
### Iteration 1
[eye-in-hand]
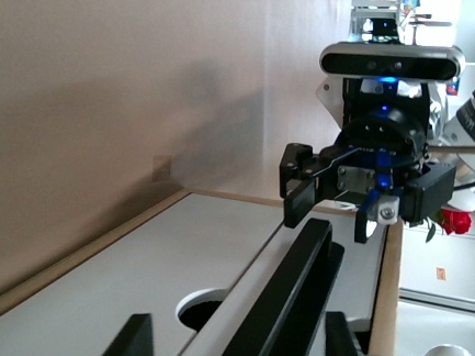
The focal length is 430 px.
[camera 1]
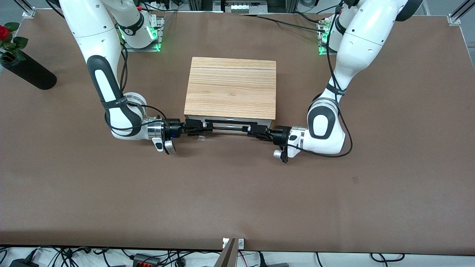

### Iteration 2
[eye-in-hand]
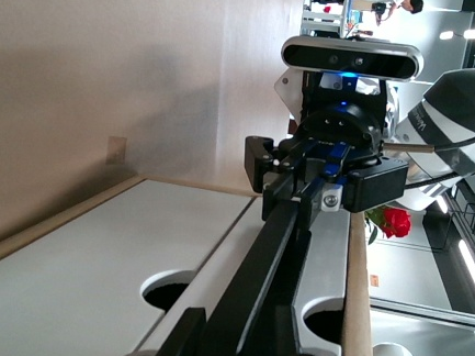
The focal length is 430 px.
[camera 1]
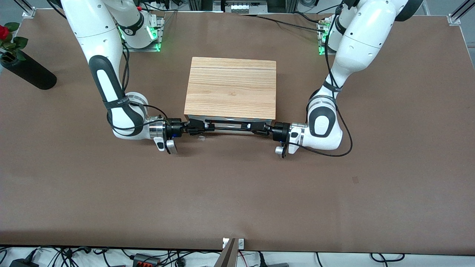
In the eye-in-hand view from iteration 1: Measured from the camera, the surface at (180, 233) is 323mm away.
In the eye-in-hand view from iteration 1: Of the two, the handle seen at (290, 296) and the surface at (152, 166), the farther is the surface at (152, 166).
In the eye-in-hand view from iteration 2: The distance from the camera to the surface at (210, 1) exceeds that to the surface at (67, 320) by 322mm.
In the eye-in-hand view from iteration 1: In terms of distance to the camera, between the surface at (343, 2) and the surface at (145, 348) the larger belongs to the surface at (343, 2).
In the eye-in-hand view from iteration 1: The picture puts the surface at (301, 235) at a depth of 253mm.
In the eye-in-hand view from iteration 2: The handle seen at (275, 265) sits 190mm from the camera.
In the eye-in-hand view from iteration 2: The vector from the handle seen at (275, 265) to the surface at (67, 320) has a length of 98mm.
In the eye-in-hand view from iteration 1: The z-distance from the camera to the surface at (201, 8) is 408mm.
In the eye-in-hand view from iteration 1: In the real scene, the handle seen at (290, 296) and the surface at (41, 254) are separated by 158mm, point to point.
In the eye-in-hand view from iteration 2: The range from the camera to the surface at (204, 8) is 504mm.
